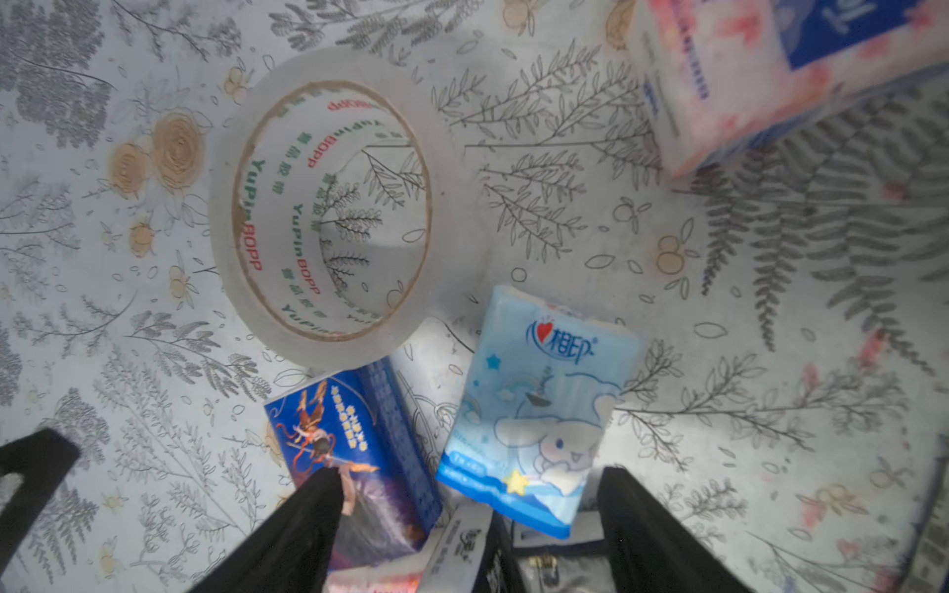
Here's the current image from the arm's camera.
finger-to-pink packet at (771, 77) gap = 0.13 meters
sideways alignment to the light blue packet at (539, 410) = 0.02 meters to the right
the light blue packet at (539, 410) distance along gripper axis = 0.02 meters
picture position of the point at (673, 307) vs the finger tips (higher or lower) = higher
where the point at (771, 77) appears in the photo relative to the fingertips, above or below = above
